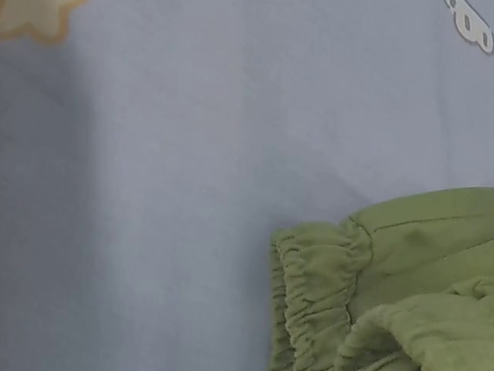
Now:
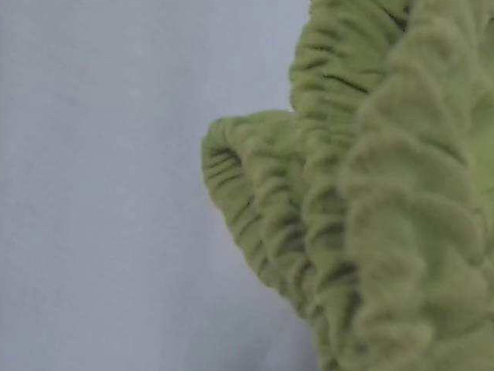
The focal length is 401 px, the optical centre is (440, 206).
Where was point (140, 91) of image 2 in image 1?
[235, 135]
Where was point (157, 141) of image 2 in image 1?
[252, 182]
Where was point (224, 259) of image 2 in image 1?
hidden
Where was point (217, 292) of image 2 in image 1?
hidden
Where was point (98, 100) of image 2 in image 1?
[200, 144]
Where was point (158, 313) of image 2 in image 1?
[260, 325]
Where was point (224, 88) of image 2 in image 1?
[303, 131]
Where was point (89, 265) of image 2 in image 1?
[205, 290]
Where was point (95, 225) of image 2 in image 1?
[208, 257]
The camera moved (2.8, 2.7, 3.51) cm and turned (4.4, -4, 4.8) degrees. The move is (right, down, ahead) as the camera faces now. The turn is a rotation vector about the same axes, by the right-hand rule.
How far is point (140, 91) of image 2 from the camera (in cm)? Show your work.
In image 1: (235, 135)
Lens distortion: too large to triangulate
Depth ≈ 10.5 cm
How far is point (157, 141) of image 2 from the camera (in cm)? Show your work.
In image 1: (252, 182)
Lens distortion: too large to triangulate
Depth ≈ 10.5 cm
